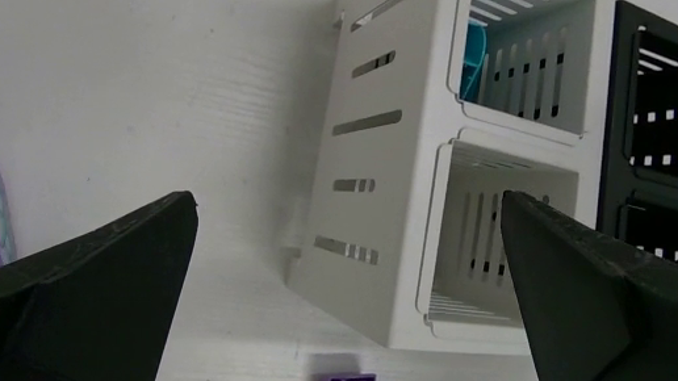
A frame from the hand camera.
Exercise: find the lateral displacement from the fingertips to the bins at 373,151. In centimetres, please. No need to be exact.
Laterally, the bins at 373,151 lies away from the gripper tips by 1 centimetre right.

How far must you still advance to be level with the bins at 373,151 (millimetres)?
Along the gripper's pointing direction, the bins at 373,151 lies ahead of the fingertips by 67 millimetres.

